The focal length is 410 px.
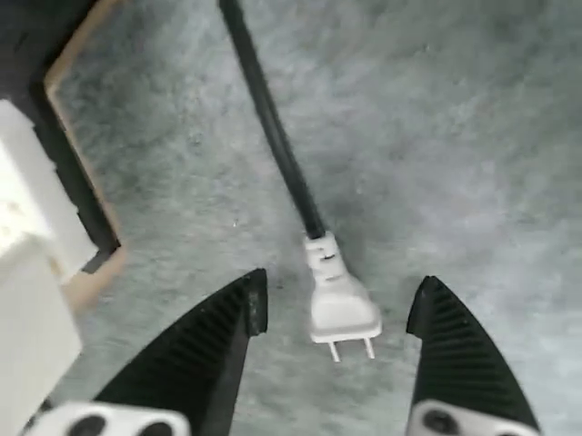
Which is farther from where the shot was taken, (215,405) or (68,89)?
(68,89)

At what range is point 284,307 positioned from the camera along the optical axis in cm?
14.9

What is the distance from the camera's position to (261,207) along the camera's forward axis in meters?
0.13

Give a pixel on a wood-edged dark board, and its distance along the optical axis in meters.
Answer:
[78, 173], 0.131 meters

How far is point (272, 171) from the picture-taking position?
0.411ft

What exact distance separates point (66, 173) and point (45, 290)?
0.04 meters

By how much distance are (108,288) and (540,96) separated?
154 mm

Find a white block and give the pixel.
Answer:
(25, 239)

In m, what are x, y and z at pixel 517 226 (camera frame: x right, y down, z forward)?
(0.066, 0.003, 0.126)

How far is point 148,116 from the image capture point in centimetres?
12.1

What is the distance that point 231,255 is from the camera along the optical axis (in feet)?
0.46

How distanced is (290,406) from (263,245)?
0.08 metres

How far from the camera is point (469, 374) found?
0.286 feet

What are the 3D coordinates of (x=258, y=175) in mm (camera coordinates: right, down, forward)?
(-13, -13, 127)

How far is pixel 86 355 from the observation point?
172mm

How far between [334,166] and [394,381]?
91 mm

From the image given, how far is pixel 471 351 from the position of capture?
93 mm

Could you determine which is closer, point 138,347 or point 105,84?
point 105,84

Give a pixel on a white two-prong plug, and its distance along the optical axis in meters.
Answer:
(341, 309), 0.132 meters
